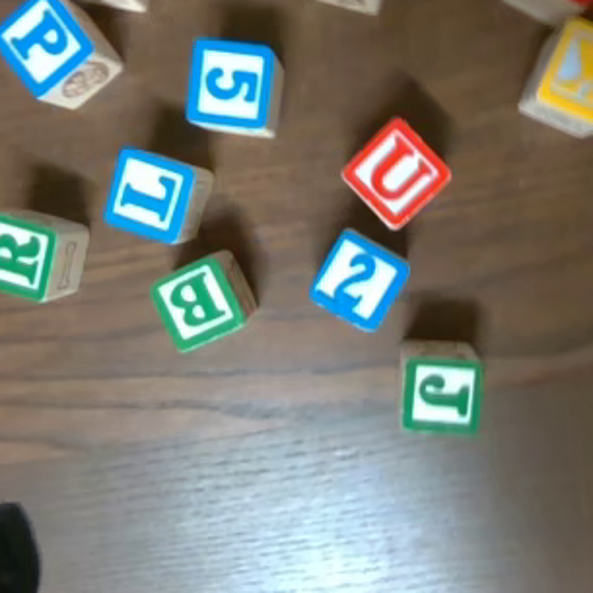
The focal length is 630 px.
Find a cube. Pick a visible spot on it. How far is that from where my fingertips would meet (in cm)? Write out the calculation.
Where the fingertips would meet: pixel (325, 541), depth: about 9.5 cm
Cube: pixel (63, 59), depth: about 23.4 cm
Ahead = object depth - fingertip depth = 23.4 - 9.5 = 13.9 cm
Right of the fingertips: about -9.8 cm
Down from the fingertips: about -12.9 cm
Total distance = sqrt(ahead^2 + right^2 + down^2) = sqrt(13.9^2 + (-9.8)^2 + (-12.9)^2) = 21.3 cm
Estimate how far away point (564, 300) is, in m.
0.268
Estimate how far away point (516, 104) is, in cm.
25.7
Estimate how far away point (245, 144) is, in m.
0.266
